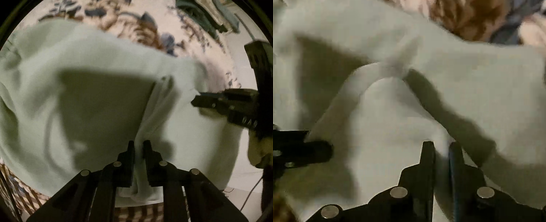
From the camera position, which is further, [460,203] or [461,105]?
[461,105]

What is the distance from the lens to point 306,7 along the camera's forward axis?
0.733 ft

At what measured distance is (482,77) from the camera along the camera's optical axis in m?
0.150

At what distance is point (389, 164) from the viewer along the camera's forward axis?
162 millimetres

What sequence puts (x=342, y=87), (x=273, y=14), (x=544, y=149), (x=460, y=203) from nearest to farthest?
(x=460, y=203) < (x=544, y=149) < (x=342, y=87) < (x=273, y=14)

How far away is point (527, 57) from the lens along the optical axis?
13.8 cm

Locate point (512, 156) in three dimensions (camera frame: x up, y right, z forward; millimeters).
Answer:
(-31, 68, 136)

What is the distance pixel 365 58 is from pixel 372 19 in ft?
0.123

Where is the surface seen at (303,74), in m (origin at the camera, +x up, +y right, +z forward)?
(0.036, -0.116, 0.222)

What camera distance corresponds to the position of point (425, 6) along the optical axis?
0.624 feet

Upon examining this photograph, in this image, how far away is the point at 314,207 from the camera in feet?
0.682

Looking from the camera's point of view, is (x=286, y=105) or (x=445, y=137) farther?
(x=286, y=105)

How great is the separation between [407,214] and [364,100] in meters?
0.112

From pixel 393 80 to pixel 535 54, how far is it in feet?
0.350

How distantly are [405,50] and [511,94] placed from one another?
3.48 inches

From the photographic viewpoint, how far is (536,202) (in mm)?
126

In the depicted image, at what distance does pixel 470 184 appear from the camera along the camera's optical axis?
8.6 cm

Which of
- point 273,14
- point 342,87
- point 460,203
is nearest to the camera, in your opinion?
point 460,203

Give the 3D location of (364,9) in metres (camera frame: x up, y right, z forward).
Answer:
(0.095, -0.046, 0.196)

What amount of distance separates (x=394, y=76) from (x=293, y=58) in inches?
5.51

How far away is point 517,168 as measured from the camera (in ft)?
0.442

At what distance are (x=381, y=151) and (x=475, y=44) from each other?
0.106 m

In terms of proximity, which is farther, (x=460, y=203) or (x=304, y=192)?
(x=304, y=192)
